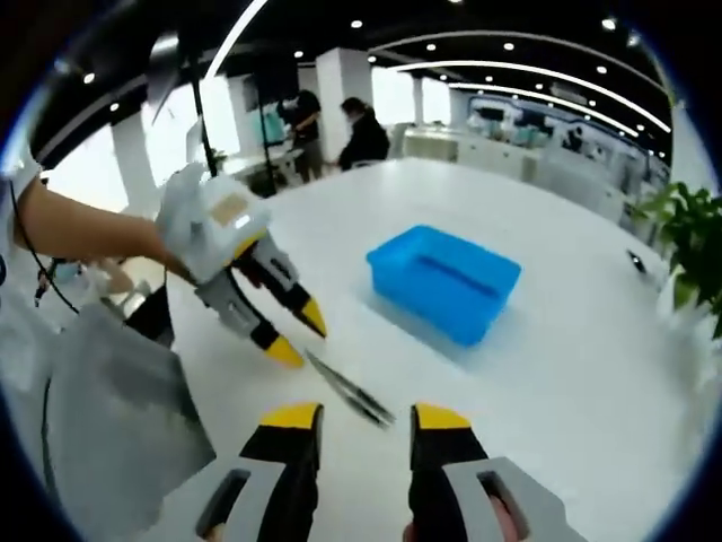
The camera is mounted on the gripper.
depth reading for pixel column 335, row 331 (millimeters): 277
deeper object, pixel column 470, row 195 vs pixel column 460, row 293: pixel column 470, row 195
pixel column 257, row 175 depth from viewpoint (millimeters): 2162
pixel column 291, row 95 distance from viewpoint (millimeters): 1253
pixel column 254, row 212 depth (millimeters): 155
pixel column 399, row 147 observed depth (millimeters): 1767
3D dist pixel column 291, row 95 to pixel column 257, row 175 (millimeters): 1110
